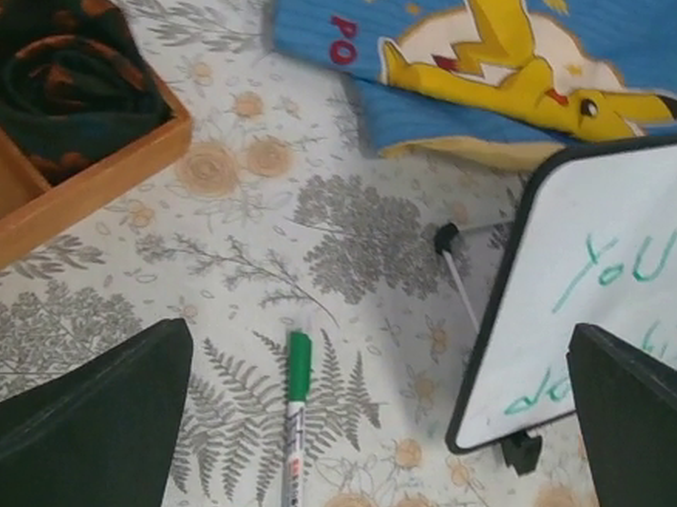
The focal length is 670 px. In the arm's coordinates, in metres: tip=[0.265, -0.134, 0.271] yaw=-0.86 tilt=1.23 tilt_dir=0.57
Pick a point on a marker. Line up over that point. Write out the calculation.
Marker: at (300, 343)
Where the gripper would land: (221, 425)
Error right in the picture ≈ 0.042 m
Error up in the picture ≈ 0.049 m
Picture right, in the arm's axes = (cos(yaw), sin(yaw)) = (cos(-0.86), sin(-0.86)) = (0.652, -0.758)
Picture up, in the arm's axes = (-sin(yaw), cos(yaw)) = (0.758, 0.652)
Move = error right × picture right + error up × picture up = 0.042 × (0.652, -0.758) + 0.049 × (0.758, 0.652) = (0.065, 0.000) m
New position = tip + move = (0.265, -0.134) + (0.065, 0.000) = (0.330, -0.134) m
Distance to move = √(0.065² + 0.000²) = 0.065 m
Already lined up (within 0.02 m)? 0.065 ≥ 0.02, so no
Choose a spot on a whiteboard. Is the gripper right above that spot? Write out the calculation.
Whiteboard: at (674, 227)
Where the gripper would land: (221, 425)
Error right in the picture ≈ 0.208 m
Error up in the picture ≈ 0.098 m
Picture right, in the arm's axes = (cos(yaw), sin(yaw)) = (cos(-0.86), sin(-0.86)) = (0.652, -0.758)
Picture up, in the arm's axes = (-sin(yaw), cos(yaw)) = (0.758, 0.652)
Move = error right × picture right + error up × picture up = 0.208 × (0.652, -0.758) + 0.098 × (0.758, 0.652) = (0.210, -0.094) m
New position = tip + move = (0.265, -0.134) + (0.210, -0.094) = (0.475, -0.228) m
Distance to move = √(0.210² + (-0.094)²) = 0.230 m
Lined up (within 0.02 m)? 0.230 ≥ 0.02, so no
